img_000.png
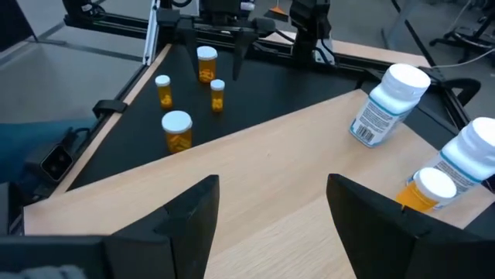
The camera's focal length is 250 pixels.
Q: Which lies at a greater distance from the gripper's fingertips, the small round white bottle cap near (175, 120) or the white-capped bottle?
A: small round white bottle cap
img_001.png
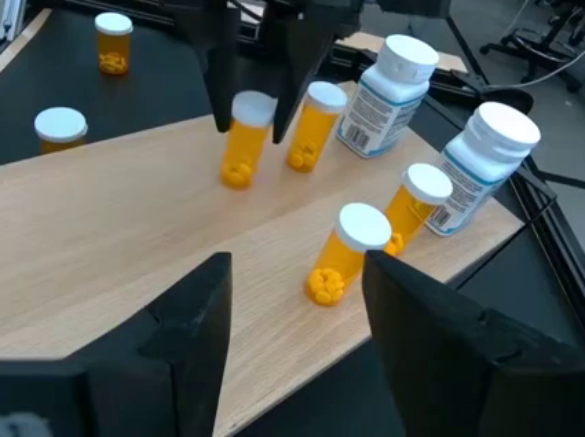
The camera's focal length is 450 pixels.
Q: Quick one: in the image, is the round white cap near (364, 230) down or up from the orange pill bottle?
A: down
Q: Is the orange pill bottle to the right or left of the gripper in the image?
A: right
